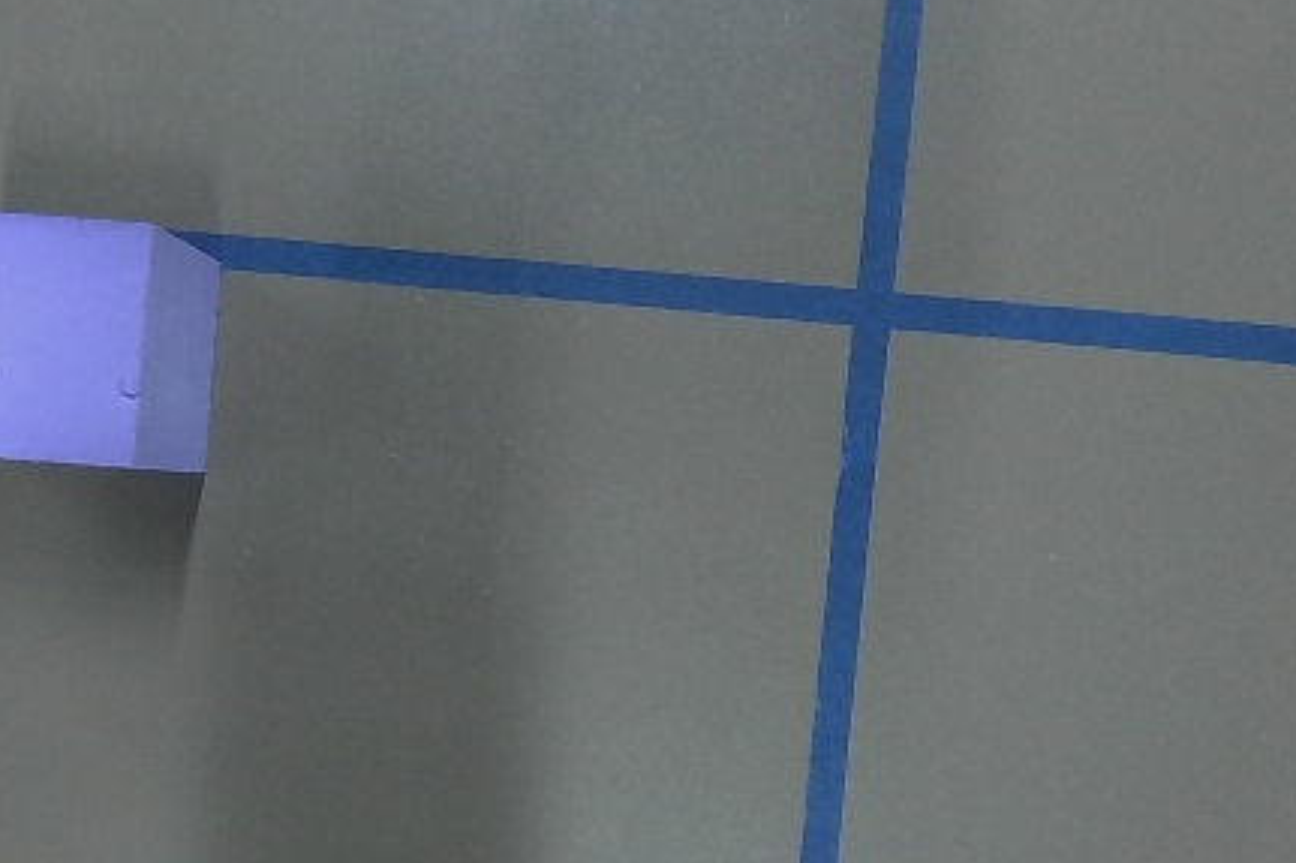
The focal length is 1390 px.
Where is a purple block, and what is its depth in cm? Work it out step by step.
Pixel: (58, 335)
Edges: (49, 458), (69, 219)
Apparent size = √((69 − 49)² + (458 − 219)²) = 240 px
Physical size ≈ 5.9 cm
Distance = focal length × physical size / apparent size = 1390 × 5.9 / 240 = 34.2 cm
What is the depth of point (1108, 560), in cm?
37.7
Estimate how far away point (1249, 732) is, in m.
0.372
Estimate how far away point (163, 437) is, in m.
0.359
